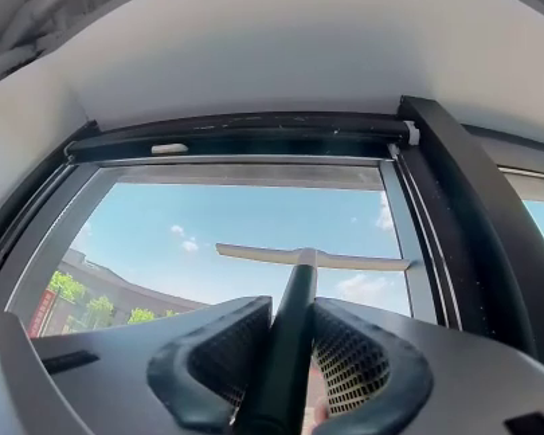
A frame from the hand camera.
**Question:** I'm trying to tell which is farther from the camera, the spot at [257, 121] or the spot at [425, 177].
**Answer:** The spot at [257, 121].

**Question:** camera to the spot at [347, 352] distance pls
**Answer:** 0.076 m.

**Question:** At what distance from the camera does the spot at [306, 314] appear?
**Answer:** 0.108 m.

